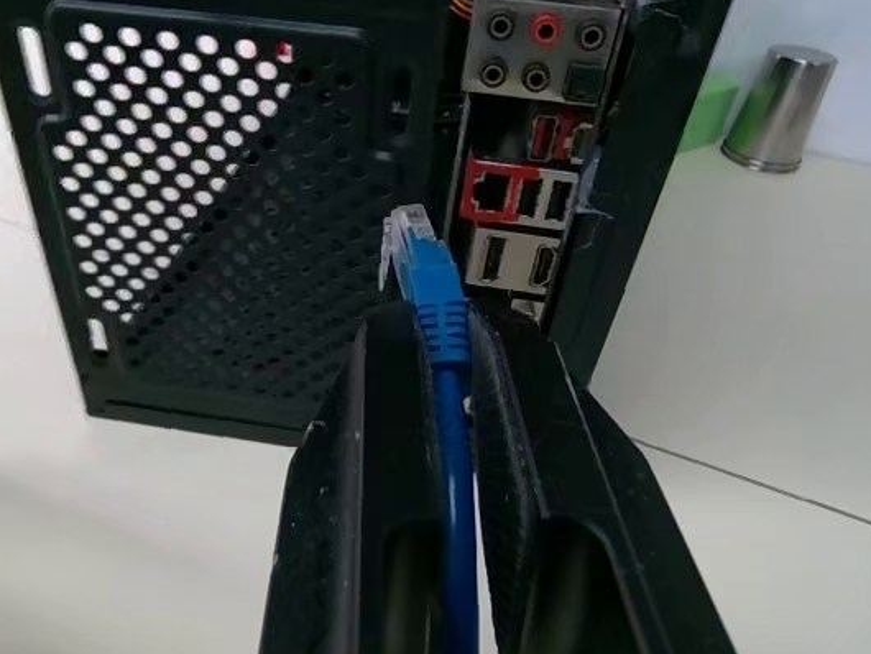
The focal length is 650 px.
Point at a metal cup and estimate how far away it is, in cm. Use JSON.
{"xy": [776, 109], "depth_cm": 47.6}
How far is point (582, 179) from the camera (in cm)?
18.6
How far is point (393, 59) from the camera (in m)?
0.171
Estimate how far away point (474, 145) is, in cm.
18.6
